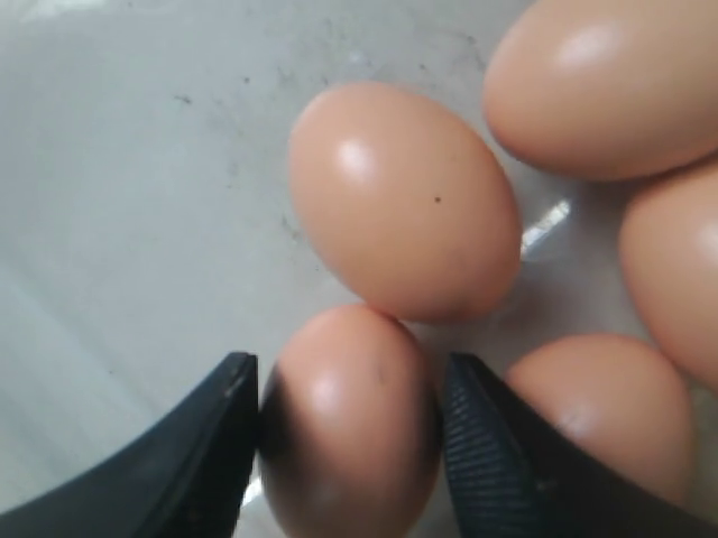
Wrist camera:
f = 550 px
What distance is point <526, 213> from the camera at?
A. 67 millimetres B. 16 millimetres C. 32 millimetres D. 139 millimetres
D
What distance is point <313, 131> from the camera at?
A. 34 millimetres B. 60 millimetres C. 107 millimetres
C
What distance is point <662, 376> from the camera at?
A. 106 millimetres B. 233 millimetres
A
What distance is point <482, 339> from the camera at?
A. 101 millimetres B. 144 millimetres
B
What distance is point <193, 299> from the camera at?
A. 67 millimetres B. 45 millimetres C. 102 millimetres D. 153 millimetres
D
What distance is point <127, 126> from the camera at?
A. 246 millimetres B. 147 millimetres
B
